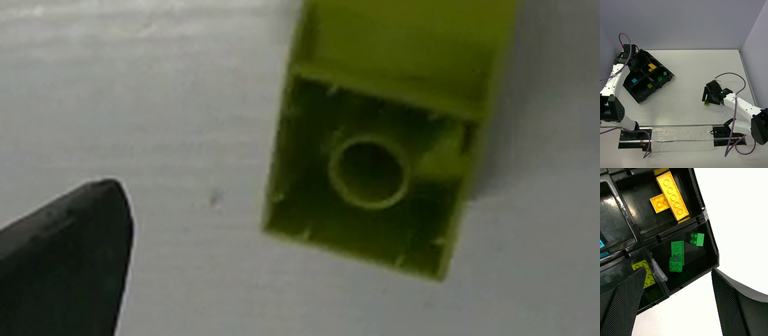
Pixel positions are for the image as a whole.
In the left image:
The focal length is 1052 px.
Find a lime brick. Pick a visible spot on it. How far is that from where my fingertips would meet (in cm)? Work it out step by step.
Where the fingertips would meet: at (370, 212), depth ≈ 14.9 cm
Lime brick: at (393, 108), depth ≈ 16.6 cm
Forward = object depth − fingertip depth = 16.6 − 14.9 = 1.7 cm
Right of the fingertips ≈ 0.3 cm
Down from the fingertips ≈ -1.4 cm
Distance = √(forward² + right² + down²) = √(1.7² + 0.3² + (-1.4)²) = 2.2 cm
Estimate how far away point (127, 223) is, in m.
0.152
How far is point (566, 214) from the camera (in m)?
0.188
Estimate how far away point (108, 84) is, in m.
0.194
